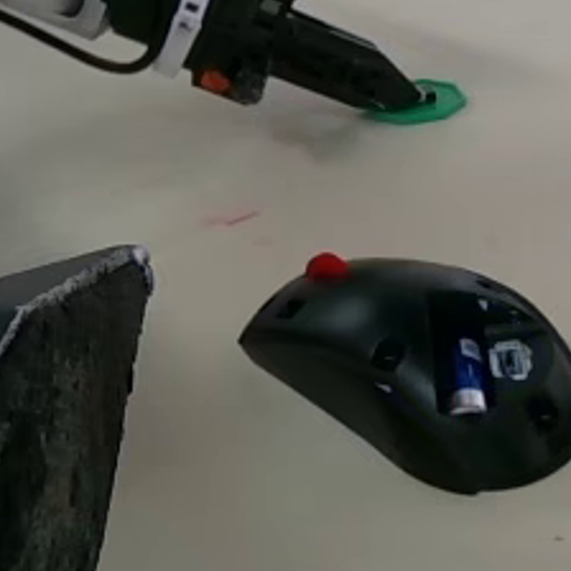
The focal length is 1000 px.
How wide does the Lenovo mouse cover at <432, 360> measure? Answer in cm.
5.8 cm
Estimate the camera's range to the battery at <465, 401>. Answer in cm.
25.5 cm
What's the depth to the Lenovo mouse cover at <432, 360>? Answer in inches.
10.4 in
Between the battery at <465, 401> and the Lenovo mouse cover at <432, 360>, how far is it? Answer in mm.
16 mm
